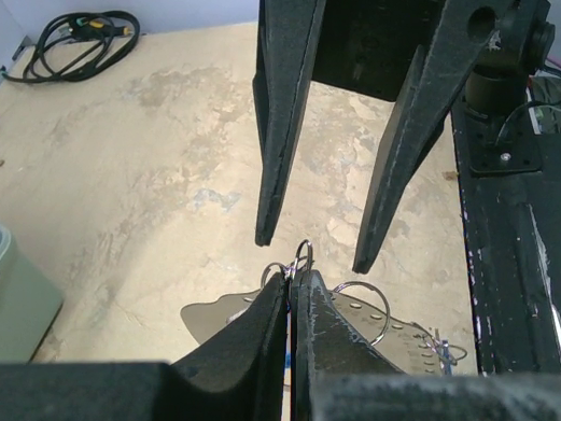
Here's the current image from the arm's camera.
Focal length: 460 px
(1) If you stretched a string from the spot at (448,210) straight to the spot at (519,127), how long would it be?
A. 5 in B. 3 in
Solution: A.
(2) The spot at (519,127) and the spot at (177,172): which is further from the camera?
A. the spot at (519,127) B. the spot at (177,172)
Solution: B.
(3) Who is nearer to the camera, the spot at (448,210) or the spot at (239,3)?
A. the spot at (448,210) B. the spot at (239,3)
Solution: A.
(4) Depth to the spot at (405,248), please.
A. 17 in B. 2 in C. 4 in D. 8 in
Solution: A.
